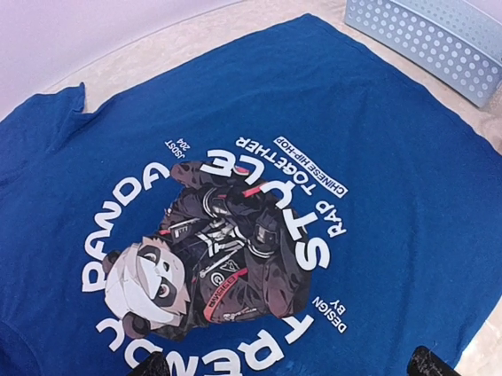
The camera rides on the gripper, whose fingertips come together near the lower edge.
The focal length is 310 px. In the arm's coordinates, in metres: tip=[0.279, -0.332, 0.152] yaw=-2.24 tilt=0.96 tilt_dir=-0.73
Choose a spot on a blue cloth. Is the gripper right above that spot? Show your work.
Blue cloth: at (427, 232)
Going straight down, the gripper lands at: (273, 370)
Error right in the picture ≈ 0.147 m
Error up in the picture ≈ 0.116 m
Picture right, in the arm's axes = (cos(yaw), sin(yaw)) = (cos(-2.24), sin(-2.24)) = (-0.620, -0.784)
Picture up, in the arm's axes = (-sin(yaw), cos(yaw)) = (0.784, -0.620)
Move = error right × picture right + error up × picture up = 0.147 × (-0.620, -0.784) + 0.116 × (0.784, -0.620) = (0.000, -0.187) m
Target = tip + move = (0.279, -0.332) + (0.000, -0.187) = (0.279, -0.519) m
Distance to move = √(0.000² + (-0.187)²) = 0.187 m
Lined up (within 0.02 m)? 0.187 ≥ 0.02, so no
